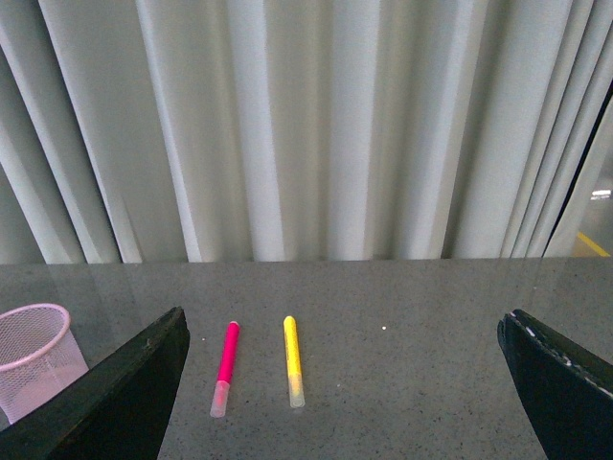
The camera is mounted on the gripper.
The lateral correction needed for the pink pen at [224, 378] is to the left.
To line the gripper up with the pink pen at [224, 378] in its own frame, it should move 102 mm to the left and 286 mm down.
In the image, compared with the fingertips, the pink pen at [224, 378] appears lower.
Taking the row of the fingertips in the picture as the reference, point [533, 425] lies below it.
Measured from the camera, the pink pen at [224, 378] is 430 mm away.
